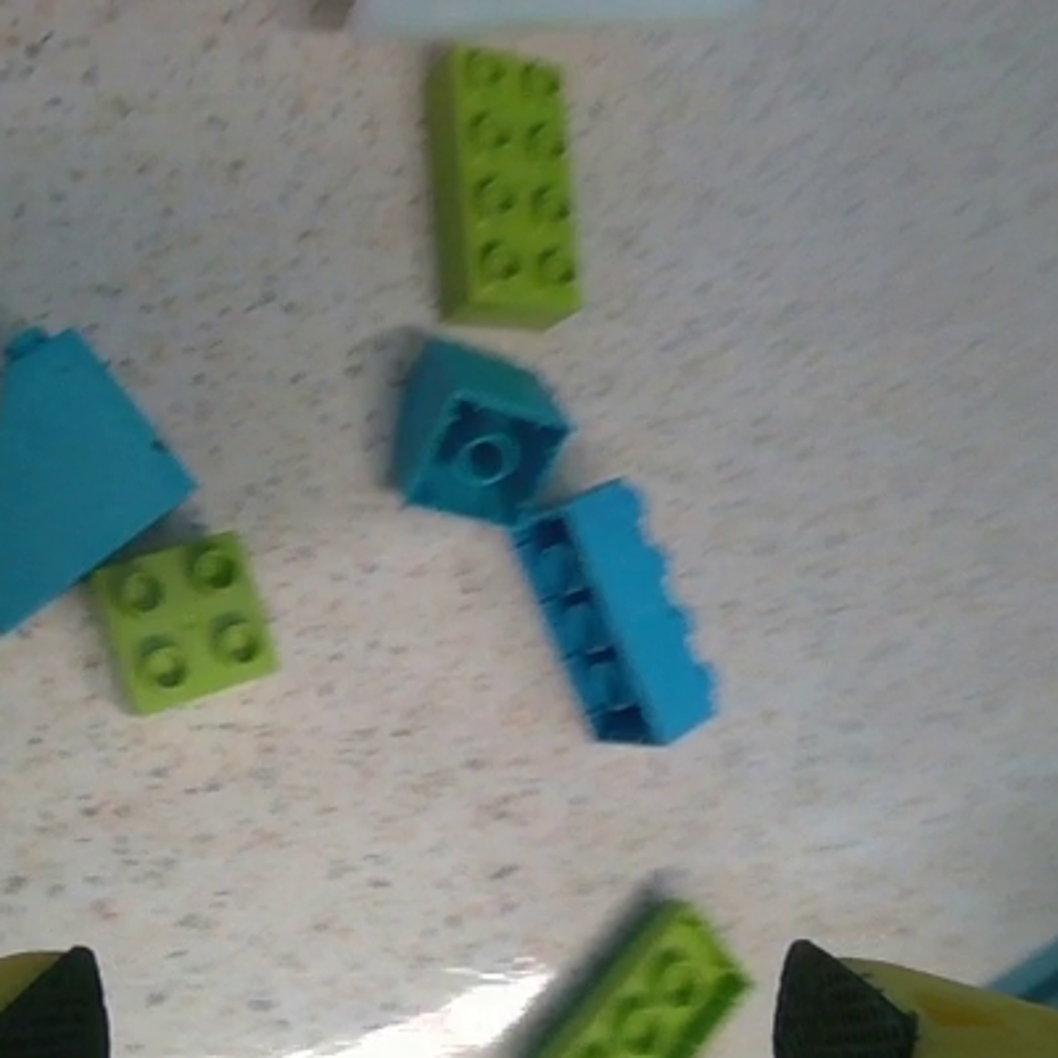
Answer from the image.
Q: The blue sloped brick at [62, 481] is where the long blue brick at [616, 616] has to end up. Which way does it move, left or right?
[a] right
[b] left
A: [b] left
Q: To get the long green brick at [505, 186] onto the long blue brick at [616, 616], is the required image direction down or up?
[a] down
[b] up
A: [a] down
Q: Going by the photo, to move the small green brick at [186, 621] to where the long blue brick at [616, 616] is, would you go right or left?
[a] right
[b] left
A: [a] right
